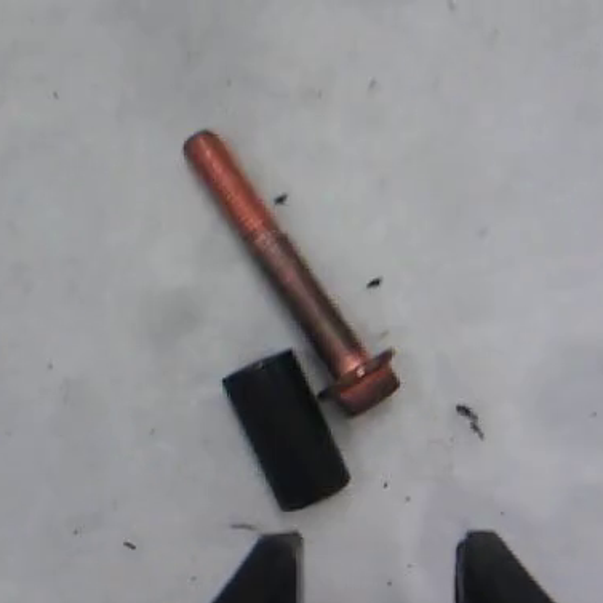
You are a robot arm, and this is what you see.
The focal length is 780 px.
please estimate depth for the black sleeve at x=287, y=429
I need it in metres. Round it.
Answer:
about 0.18 metres
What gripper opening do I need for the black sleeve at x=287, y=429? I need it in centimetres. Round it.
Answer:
about 2 centimetres
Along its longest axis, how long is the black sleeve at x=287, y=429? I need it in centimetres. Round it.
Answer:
about 3 centimetres
